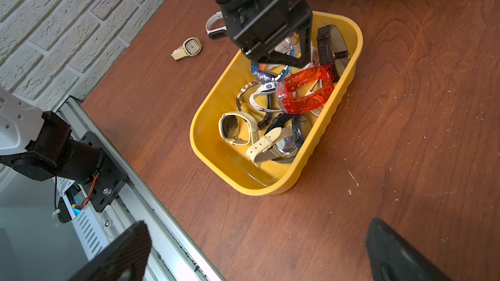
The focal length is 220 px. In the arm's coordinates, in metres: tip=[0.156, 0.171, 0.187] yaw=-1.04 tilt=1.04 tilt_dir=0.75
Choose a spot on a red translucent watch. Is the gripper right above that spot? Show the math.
Red translucent watch: at (294, 105)
Spot straight below the gripper: (320, 244)
Error right in the image ≈ -0.006 m
Error up in the image ≈ 0.140 m
Image right, in the arm's axes = (cos(yaw), sin(yaw)) = (cos(-1.04), sin(-1.04)) = (0.506, -0.862)
Image up, in the arm's axes = (-sin(yaw), cos(yaw)) = (0.862, 0.506)
Move = error right × image right + error up × image up = -0.006 × (0.506, -0.862) + 0.140 × (0.862, 0.506) = (0.118, 0.076) m
New position = tip + move = (0.156, 0.171) + (0.118, 0.076) = (0.274, 0.247) m
Distance to move = √(0.118² + 0.076²) = 0.140 m
Lined up (within 0.02 m)? 0.140 ≥ 0.02, so no
